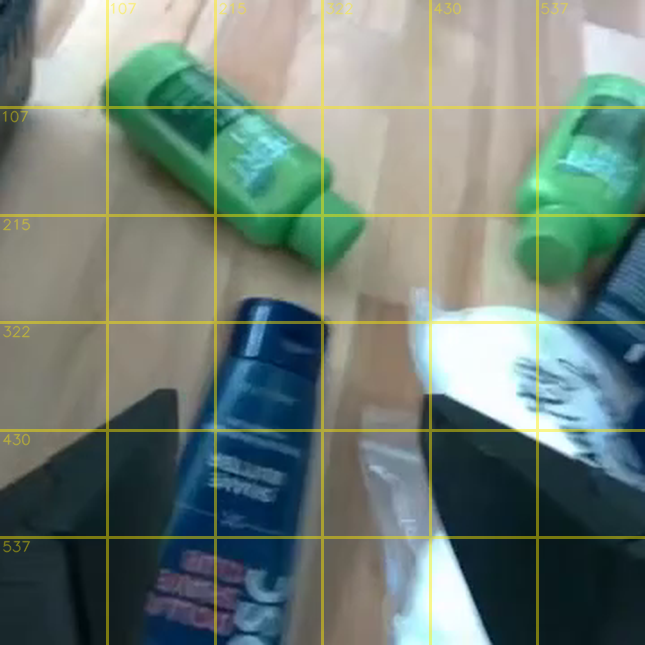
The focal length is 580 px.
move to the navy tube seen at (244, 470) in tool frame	1.1 cm to the left, 2.9 cm down, 2.9 cm forward.
